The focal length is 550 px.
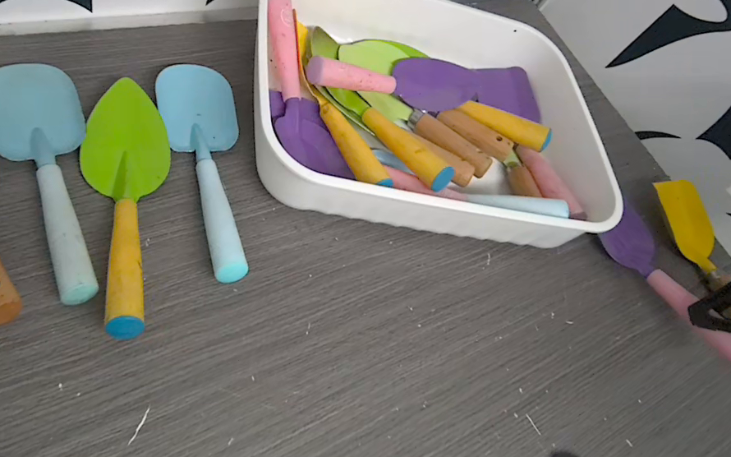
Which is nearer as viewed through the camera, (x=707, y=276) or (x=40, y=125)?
(x=40, y=125)

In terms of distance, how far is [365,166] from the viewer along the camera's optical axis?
0.48 metres

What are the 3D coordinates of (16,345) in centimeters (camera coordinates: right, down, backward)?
(-23.0, 7.3, -33.4)

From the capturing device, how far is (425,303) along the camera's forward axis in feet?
1.65

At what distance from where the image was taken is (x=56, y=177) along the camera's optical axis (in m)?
0.38

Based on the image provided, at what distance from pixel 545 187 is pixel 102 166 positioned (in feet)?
1.36

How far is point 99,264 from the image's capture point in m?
0.38

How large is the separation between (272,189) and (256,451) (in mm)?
191

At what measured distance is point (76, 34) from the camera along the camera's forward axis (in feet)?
1.51

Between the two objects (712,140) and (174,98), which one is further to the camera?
(712,140)

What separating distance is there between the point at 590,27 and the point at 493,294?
0.50 metres

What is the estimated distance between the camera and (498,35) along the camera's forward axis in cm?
64.3

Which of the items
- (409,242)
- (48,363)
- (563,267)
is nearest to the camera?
(48,363)

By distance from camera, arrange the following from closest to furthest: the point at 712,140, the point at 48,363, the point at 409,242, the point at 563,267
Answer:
1. the point at 48,363
2. the point at 409,242
3. the point at 563,267
4. the point at 712,140

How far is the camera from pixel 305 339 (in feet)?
1.43

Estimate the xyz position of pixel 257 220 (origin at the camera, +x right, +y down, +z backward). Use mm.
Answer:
(-93, -7, -464)

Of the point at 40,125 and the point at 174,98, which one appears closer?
the point at 40,125

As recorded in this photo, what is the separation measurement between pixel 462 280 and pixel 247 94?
0.26 metres

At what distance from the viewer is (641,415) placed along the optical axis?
0.55m

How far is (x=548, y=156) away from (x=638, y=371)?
0.21 m

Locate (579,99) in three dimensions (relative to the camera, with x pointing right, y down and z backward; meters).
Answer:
(0.214, -0.128, -0.614)

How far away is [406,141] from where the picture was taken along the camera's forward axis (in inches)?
20.19

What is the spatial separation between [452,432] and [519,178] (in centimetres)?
25.6
